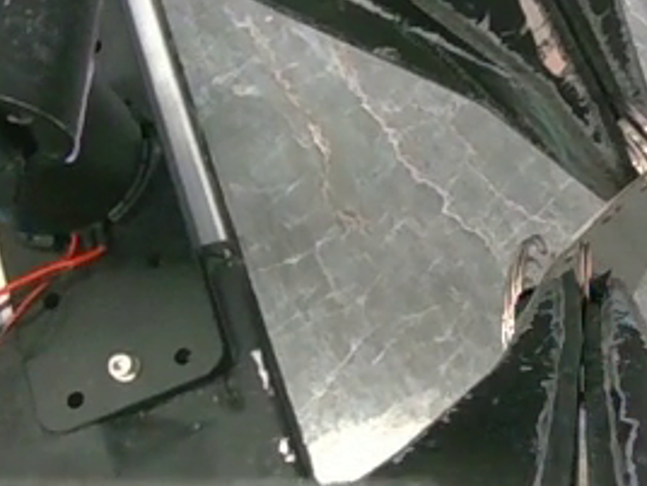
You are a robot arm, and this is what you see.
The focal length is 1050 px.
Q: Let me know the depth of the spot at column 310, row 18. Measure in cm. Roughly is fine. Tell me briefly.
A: Somewhere near 18 cm.
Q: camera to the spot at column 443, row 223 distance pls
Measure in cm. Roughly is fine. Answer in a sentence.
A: That's 41 cm.
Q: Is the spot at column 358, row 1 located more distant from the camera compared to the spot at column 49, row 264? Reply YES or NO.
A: NO
